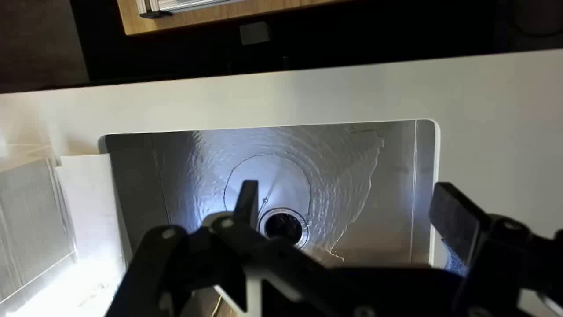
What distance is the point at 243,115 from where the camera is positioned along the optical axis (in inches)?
19.57

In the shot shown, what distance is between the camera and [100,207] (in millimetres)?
580

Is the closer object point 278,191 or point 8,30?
point 278,191

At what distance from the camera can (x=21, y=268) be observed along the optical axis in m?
0.539

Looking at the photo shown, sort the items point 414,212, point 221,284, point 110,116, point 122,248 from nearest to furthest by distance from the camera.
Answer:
point 221,284 → point 110,116 → point 122,248 → point 414,212

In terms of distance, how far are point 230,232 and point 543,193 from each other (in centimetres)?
51.2

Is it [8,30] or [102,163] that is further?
[8,30]

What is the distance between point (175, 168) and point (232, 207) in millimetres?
157

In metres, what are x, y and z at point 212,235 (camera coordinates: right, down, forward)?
(-0.024, 0.026, 0.111)

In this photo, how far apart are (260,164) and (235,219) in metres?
0.582

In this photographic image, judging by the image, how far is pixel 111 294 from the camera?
639mm

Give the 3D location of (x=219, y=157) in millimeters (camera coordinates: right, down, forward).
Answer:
(-143, -5, 712)

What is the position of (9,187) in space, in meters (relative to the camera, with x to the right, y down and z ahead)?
(-0.441, 0.044, 0.518)

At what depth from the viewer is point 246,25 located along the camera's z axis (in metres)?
0.683

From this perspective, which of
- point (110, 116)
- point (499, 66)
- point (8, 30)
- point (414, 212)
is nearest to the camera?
point (499, 66)

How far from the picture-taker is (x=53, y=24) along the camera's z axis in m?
1.632

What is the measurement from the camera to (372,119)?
46.3 centimetres

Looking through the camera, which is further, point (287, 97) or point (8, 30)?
point (8, 30)

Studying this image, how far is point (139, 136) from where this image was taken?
25.78 inches

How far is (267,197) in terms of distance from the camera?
2.375ft

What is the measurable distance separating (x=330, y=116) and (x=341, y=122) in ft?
0.059

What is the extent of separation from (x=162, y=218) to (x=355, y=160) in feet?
1.509

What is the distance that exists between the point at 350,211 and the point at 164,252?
2.069ft
